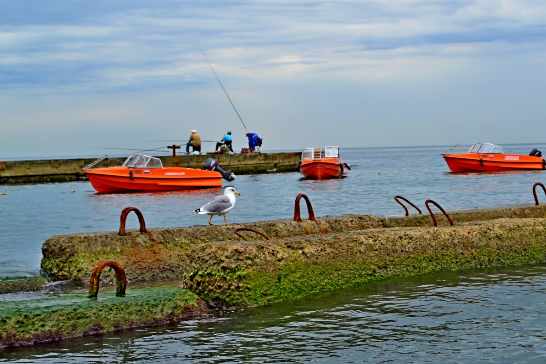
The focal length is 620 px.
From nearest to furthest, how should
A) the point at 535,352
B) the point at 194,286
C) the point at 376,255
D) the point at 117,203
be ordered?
1. the point at 535,352
2. the point at 194,286
3. the point at 376,255
4. the point at 117,203

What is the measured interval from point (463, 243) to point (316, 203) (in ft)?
54.6

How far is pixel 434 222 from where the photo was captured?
9125mm

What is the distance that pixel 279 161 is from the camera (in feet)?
166

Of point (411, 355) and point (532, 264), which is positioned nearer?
point (411, 355)

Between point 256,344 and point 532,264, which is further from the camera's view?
point 532,264

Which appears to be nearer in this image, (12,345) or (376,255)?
(12,345)

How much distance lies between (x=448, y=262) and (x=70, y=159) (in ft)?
131

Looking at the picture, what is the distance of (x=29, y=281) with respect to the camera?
8.34 m

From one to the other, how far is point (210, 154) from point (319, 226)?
117 ft

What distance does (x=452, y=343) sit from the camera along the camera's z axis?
18.3 ft

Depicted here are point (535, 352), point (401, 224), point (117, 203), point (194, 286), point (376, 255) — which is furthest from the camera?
point (117, 203)

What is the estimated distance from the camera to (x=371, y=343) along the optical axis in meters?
5.62

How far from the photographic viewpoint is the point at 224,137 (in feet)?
150

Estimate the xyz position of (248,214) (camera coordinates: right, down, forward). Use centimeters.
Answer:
(-82, 110, 2106)

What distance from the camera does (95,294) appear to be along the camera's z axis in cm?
603

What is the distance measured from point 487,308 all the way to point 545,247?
3092 millimetres

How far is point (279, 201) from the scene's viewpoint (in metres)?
26.0

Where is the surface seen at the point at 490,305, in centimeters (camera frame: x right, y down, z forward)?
(237, 135, 679)

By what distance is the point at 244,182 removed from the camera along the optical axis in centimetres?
4038

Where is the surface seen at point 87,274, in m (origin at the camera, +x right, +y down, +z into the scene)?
(-2.50, 1.24, 8.38)

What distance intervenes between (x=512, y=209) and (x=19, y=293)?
330 inches

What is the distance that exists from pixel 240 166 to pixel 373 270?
39.6 meters
